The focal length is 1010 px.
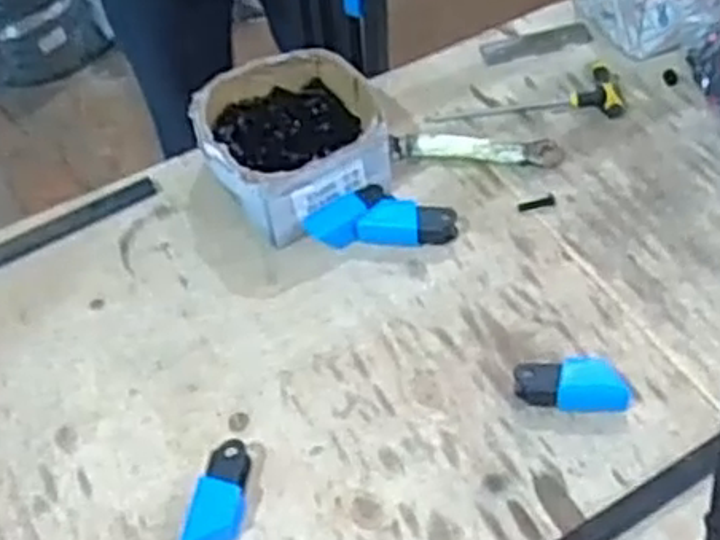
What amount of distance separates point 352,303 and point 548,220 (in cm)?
20.7

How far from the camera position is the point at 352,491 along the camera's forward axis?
772 mm

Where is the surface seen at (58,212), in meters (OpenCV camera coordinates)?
(-0.290, -0.056, 1.003)

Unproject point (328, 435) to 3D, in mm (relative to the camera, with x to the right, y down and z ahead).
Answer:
(-24, 131, 806)

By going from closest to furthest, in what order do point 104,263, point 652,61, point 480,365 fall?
point 480,365 < point 104,263 < point 652,61

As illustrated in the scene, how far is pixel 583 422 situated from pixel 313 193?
12.61 inches

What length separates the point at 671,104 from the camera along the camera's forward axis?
3.491ft

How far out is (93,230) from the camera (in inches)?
38.57

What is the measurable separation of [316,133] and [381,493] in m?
0.396

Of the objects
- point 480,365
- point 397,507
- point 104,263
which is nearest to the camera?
point 397,507

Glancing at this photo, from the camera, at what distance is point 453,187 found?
990 millimetres

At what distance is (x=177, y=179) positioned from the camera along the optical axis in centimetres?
102.3

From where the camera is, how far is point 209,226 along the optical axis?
976 mm

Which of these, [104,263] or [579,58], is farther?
[579,58]

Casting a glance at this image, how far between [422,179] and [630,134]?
218 millimetres

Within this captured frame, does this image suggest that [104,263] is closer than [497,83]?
Yes

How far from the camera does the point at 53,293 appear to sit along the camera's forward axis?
0.932 meters

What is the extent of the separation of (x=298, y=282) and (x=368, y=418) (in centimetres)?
16.4

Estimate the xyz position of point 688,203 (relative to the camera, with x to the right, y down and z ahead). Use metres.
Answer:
(0.317, -0.064, 0.952)

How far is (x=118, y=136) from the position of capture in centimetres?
251.5

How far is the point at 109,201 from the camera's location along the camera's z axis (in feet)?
3.295

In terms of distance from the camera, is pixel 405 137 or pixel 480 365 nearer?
pixel 480 365

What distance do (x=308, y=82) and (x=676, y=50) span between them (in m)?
0.414
